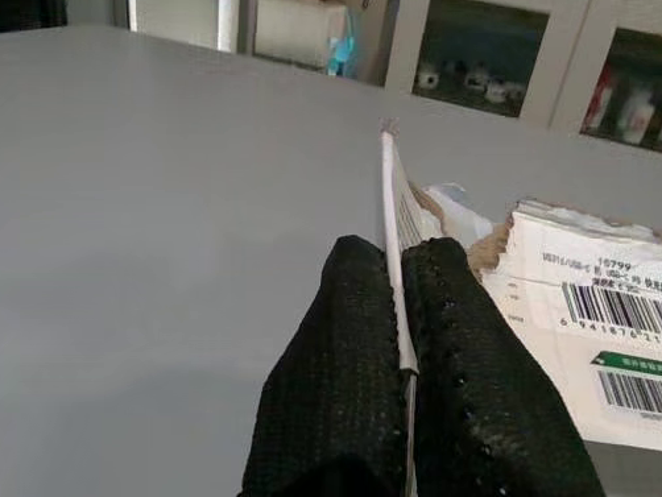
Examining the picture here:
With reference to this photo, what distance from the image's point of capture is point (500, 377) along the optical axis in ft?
0.205

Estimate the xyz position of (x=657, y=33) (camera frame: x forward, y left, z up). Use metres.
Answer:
(0.908, -0.583, 0.384)

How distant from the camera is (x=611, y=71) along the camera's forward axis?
97.5 cm

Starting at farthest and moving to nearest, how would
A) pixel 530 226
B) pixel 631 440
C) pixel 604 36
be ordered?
pixel 604 36, pixel 530 226, pixel 631 440

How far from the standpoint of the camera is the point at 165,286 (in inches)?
10.36

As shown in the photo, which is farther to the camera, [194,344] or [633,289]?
[194,344]

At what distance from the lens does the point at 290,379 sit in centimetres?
6.5

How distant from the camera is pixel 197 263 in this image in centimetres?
28.4

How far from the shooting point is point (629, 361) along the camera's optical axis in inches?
5.11

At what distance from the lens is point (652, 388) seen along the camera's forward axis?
124 mm

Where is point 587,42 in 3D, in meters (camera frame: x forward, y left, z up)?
(0.951, -0.476, 0.382)

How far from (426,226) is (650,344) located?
0.213ft

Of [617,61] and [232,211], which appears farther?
[617,61]

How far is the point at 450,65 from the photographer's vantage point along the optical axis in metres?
1.057

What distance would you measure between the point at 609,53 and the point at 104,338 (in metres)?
1.035

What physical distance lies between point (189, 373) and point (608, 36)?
1.013 metres

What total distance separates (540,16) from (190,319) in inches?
37.97

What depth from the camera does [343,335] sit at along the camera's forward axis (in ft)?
0.220

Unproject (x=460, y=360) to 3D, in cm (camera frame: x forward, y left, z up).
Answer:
(6.5, -1.6, -1.3)

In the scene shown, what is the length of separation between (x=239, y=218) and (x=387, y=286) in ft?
0.856

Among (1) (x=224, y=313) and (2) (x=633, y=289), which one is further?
(1) (x=224, y=313)

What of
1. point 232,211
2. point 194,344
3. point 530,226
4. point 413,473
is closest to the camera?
point 413,473

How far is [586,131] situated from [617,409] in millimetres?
1062
